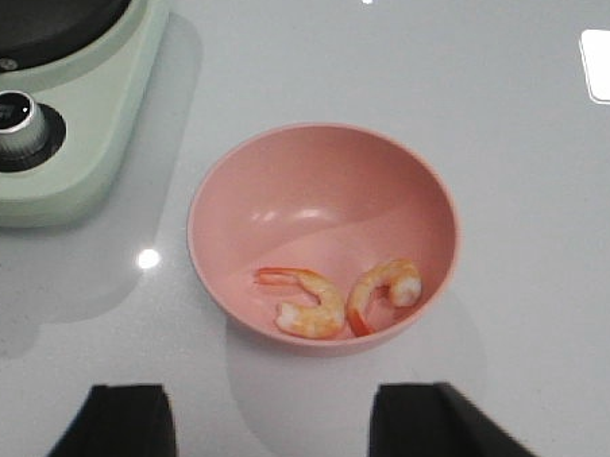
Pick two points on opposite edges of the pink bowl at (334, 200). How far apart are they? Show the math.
Actual span ≈ 13.0 cm
Opposite edges: (201, 184), (444, 285)
Span in the image = √((444 - 201)² + (285 - 184)²) = 263 px
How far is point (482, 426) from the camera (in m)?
0.094
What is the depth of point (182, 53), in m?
0.479
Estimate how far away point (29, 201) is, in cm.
34.3
